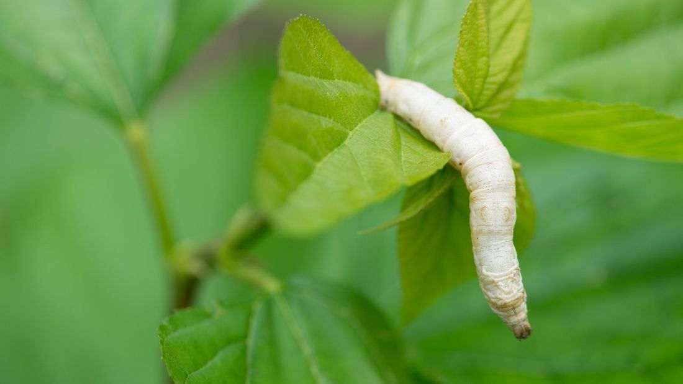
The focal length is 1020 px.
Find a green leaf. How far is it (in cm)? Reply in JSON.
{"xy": [331, 137], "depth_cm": 20.3}
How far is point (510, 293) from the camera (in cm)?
20.7
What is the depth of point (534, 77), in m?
0.256
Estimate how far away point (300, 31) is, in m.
0.201
